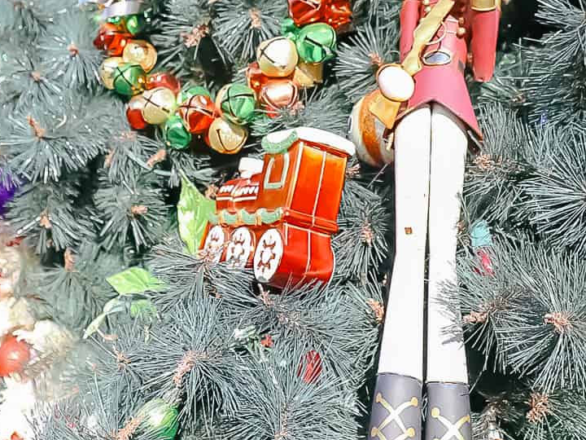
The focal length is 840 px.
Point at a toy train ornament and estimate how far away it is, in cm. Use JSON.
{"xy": [282, 209], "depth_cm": 90.3}
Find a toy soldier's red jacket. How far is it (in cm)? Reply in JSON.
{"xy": [452, 47], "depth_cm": 90.8}
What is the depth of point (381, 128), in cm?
92.2
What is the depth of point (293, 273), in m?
0.90
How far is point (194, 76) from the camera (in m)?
1.19
